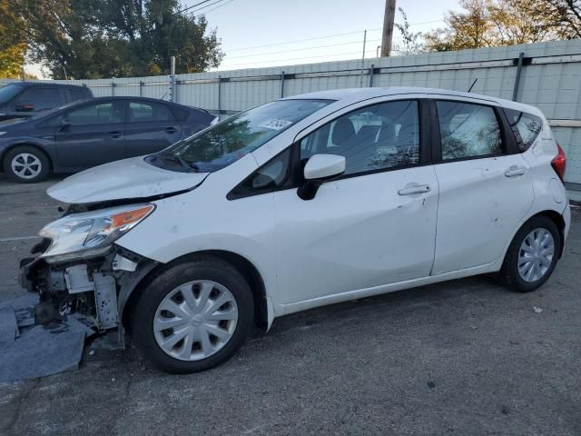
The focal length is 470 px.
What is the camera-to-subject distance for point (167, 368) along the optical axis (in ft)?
9.00

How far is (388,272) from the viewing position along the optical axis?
10.8 feet

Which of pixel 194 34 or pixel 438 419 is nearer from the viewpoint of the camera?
pixel 438 419

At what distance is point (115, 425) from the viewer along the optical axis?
2.38m

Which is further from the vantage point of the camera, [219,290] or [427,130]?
[427,130]

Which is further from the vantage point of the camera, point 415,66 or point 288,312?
point 415,66

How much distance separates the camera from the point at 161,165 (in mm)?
3293

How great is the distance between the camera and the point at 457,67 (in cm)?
838

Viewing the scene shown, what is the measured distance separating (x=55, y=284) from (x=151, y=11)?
38858 millimetres

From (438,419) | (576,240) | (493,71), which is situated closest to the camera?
(438,419)

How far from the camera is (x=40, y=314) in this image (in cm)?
267

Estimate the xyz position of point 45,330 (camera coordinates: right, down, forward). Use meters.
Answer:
(-1.68, 0.77, 3.24)

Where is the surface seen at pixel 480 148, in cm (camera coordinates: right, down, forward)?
(148, -54, 367)

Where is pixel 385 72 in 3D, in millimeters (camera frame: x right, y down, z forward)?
(1909, -2933, 9516)

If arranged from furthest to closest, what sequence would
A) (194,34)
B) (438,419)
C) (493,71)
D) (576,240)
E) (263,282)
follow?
(194,34)
(493,71)
(576,240)
(263,282)
(438,419)

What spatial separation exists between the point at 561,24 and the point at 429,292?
2457 cm

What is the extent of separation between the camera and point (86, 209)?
2793 millimetres

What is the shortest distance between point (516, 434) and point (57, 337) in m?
2.82

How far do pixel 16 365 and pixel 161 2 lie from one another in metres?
38.9

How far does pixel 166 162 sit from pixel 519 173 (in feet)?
8.95

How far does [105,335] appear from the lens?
322cm

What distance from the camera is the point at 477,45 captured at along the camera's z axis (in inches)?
1268

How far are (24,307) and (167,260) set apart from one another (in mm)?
1756
